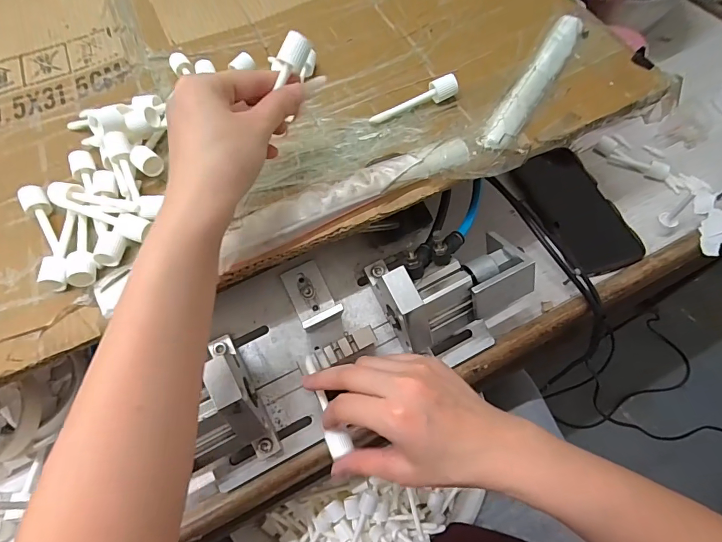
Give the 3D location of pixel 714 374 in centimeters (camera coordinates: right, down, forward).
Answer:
(101.8, 29.6, 119.8)

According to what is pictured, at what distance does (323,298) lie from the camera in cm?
39.1

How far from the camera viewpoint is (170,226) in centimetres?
21.6

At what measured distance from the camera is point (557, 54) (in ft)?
1.225

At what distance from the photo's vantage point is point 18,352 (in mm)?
298

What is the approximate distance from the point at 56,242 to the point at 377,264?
0.265m

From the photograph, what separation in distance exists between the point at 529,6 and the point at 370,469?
467mm

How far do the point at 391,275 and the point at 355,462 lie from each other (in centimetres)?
14.0

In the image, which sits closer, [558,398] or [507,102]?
[507,102]

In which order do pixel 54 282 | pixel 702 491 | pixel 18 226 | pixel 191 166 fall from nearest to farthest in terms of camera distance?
1. pixel 191 166
2. pixel 54 282
3. pixel 18 226
4. pixel 702 491

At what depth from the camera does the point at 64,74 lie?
43.1cm

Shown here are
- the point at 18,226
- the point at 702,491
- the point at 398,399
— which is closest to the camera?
the point at 398,399

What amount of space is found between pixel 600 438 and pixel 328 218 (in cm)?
117.6

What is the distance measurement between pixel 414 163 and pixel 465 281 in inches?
4.11

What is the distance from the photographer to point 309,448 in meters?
0.374

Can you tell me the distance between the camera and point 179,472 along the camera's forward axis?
0.739 feet

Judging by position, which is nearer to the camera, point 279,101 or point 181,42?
point 279,101

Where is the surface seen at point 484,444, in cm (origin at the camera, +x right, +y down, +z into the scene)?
(7.9, 11.0, 26.5)

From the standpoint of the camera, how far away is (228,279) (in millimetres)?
311

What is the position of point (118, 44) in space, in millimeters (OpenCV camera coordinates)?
(-259, -241, 444)

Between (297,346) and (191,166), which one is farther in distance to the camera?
(297,346)

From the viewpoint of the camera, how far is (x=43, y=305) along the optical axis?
31.2 cm

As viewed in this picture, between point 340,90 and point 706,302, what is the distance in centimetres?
157.5
